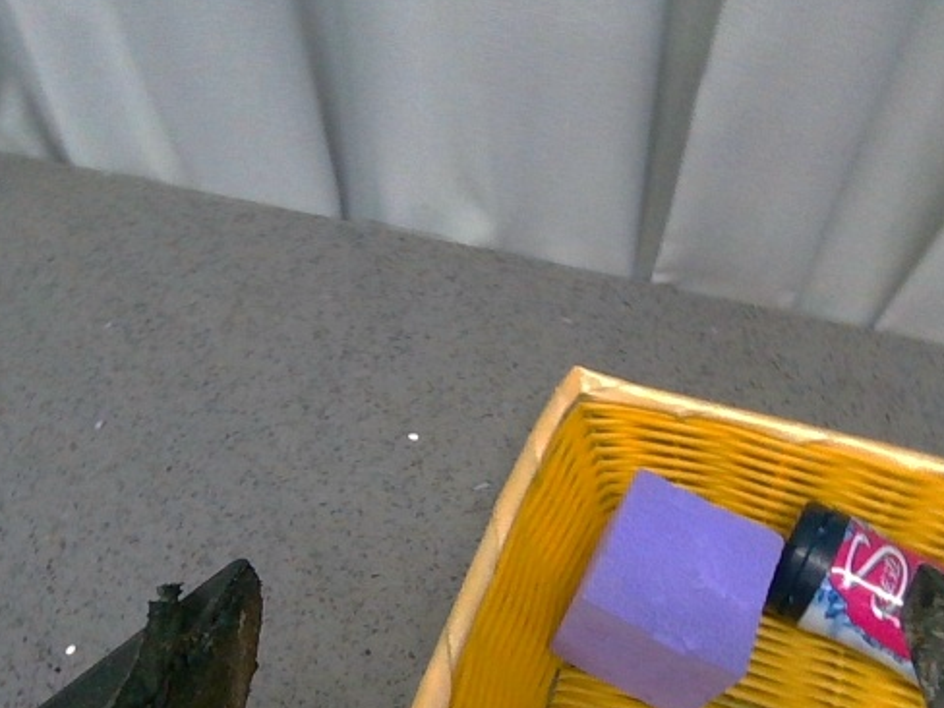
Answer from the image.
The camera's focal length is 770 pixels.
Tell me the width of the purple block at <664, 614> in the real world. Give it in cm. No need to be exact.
I'd say 6 centimetres.
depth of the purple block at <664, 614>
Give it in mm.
Roughly 252 millimetres from the viewpoint.
